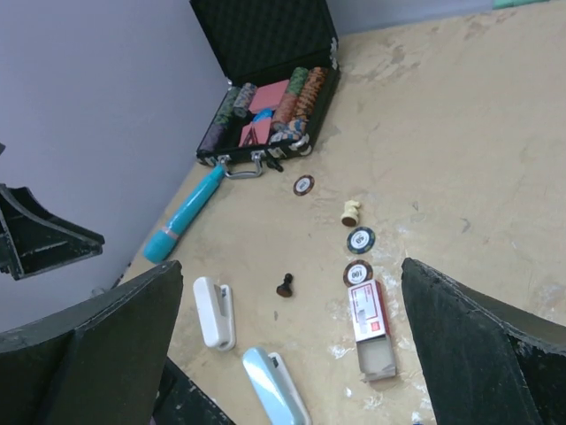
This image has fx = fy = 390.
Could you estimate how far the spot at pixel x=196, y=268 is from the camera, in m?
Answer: 0.687 m
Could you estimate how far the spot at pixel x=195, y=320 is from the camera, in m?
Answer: 0.621 m
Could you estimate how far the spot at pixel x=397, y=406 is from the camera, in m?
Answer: 0.379 m
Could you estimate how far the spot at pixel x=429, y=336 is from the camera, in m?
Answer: 0.117 m
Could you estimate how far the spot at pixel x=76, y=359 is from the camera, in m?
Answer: 0.079 m
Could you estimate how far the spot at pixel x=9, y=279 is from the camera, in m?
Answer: 0.743 m
